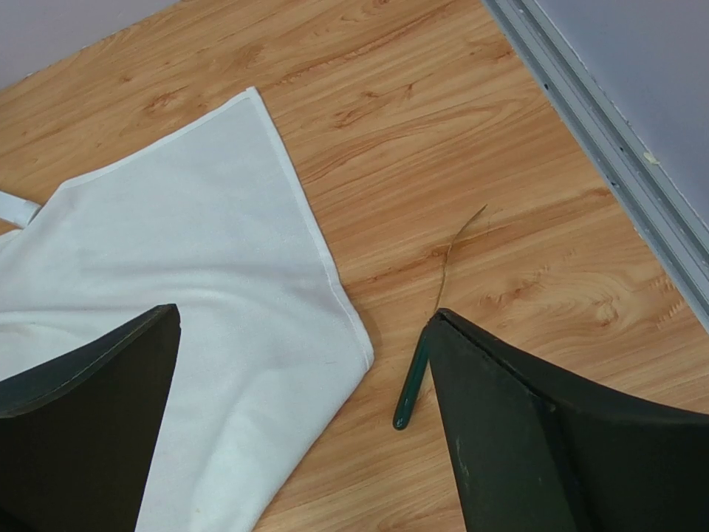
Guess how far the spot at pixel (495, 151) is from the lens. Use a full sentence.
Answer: From the viewpoint of this photo, the spot at pixel (495, 151) is 43.4 centimetres away.
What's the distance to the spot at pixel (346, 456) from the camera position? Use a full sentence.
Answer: The camera is separated from the spot at pixel (346, 456) by 36.7 centimetres.
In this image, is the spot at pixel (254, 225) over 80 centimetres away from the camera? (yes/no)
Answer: no
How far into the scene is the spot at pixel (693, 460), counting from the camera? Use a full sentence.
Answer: The z-distance from the camera to the spot at pixel (693, 460) is 5.3 centimetres.
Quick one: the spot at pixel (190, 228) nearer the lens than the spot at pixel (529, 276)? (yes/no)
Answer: no
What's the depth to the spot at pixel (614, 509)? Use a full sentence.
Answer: The z-distance from the camera to the spot at pixel (614, 509) is 6.6 centimetres.
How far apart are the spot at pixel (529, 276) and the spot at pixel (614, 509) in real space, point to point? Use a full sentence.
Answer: From the spot at pixel (529, 276) to the spot at pixel (614, 509) it is 34.2 centimetres.
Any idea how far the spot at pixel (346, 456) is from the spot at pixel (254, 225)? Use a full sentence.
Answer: The real-world distance between the spot at pixel (346, 456) and the spot at pixel (254, 225) is approximately 22.0 centimetres.
